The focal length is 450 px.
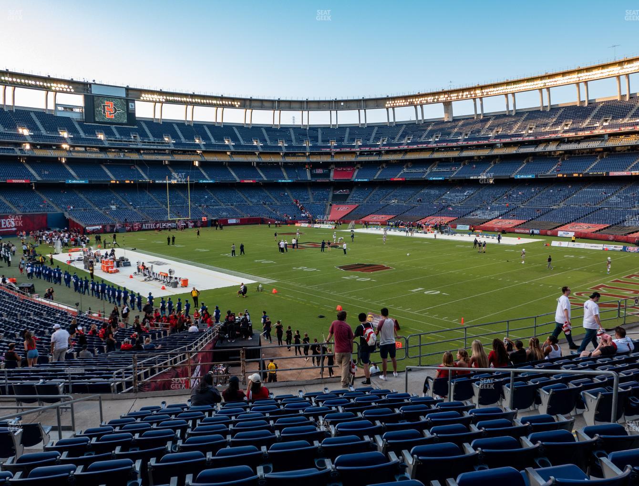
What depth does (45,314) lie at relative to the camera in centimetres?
2056

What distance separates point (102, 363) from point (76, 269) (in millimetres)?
28331

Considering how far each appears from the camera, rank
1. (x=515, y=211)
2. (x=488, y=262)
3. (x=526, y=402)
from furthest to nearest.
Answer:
(x=515, y=211) → (x=488, y=262) → (x=526, y=402)

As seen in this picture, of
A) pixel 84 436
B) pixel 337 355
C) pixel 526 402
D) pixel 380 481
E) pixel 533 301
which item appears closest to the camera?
pixel 380 481

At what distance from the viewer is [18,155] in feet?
220

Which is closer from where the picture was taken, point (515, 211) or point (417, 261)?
point (417, 261)

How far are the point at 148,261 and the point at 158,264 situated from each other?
215 centimetres

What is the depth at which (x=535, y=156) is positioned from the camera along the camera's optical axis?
74250mm

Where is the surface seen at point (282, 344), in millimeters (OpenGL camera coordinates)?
(-1566, -4260, -18812)

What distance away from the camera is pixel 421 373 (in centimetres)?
1139

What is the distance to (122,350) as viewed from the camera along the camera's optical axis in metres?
14.8

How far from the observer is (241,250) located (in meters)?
43.2

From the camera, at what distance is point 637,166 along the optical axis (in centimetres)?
5931

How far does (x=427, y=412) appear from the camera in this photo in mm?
5918

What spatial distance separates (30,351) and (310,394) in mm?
8347

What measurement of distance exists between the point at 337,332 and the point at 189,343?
6.75m

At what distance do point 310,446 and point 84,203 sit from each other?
247ft

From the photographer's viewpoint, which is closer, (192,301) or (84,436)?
(84,436)

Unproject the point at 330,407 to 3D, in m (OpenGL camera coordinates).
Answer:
(0.16, -2.40, -6.56)

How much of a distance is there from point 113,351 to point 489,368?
42.2 feet

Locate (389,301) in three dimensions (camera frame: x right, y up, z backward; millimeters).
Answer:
(4004, -3353, -25594)

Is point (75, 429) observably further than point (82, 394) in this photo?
No

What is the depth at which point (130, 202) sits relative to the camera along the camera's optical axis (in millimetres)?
74250
